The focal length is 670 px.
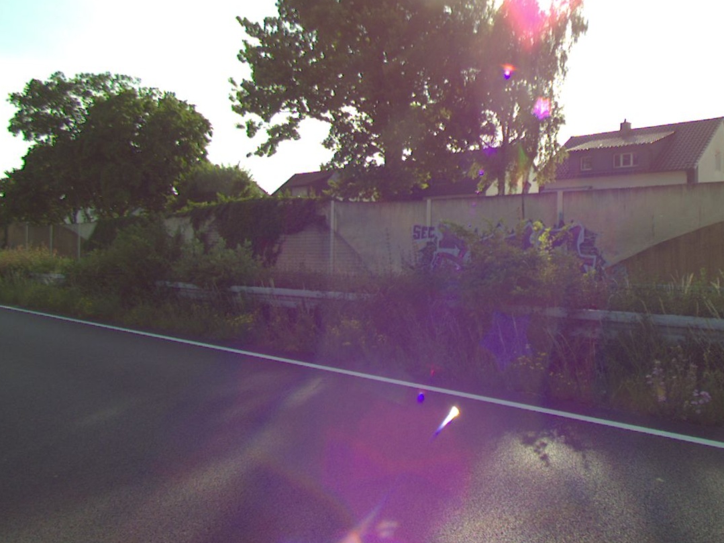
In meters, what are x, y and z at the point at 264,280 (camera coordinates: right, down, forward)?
(-1.67, 0.13, 12.08)

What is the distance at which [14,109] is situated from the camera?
57326 mm

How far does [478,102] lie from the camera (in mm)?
28871

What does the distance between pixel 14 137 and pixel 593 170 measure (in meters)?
46.1

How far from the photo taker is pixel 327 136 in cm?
2968

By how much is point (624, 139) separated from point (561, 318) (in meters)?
41.8

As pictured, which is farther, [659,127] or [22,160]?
[22,160]

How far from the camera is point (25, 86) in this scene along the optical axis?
55.4 meters

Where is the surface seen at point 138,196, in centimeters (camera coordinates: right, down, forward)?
(-1666, -559, 5344)

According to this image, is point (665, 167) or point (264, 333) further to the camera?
point (665, 167)

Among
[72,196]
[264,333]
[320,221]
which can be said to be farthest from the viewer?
[72,196]

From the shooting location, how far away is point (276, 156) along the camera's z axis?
32.1 metres

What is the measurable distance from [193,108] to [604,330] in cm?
6100

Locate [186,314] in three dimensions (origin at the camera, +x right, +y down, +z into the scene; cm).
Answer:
(-325, 77, 1330)

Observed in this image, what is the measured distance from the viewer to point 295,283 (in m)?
11.3

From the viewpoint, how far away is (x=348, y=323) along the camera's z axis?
9.83 metres

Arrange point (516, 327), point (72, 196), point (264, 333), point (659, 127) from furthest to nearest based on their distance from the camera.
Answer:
1. point (72, 196)
2. point (659, 127)
3. point (264, 333)
4. point (516, 327)

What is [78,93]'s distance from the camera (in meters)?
57.2

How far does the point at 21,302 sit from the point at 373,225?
1340 cm

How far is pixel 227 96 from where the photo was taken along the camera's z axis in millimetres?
33427

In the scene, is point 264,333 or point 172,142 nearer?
point 264,333

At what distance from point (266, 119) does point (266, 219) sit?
17.6ft

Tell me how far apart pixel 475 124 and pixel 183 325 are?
2077 centimetres
